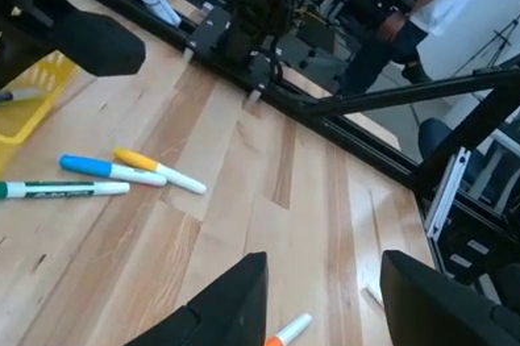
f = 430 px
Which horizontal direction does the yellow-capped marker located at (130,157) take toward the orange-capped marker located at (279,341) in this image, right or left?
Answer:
Right.
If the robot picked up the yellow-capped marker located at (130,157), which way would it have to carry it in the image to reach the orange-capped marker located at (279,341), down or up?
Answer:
Down.
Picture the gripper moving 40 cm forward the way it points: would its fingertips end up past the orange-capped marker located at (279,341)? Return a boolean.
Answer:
True
